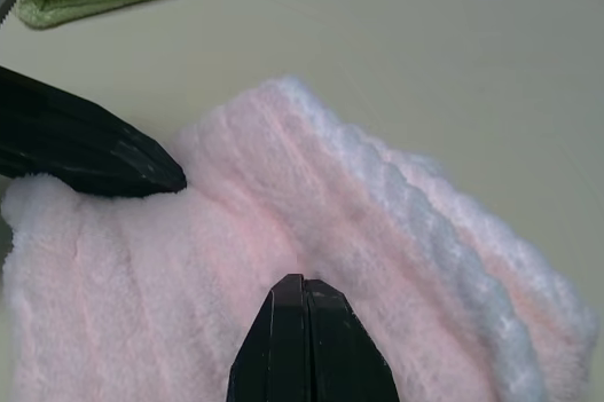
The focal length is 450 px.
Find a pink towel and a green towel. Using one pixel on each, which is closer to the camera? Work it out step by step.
Pink towel: pixel (136, 296), depth ≈ 13.9 cm
Green towel: pixel (49, 2), depth ≈ 30.6 cm
Comparison: 13.9 < 30.6
Closer to the camera: pink towel
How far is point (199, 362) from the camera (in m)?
0.124
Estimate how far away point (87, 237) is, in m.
0.147
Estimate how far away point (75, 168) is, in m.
0.154
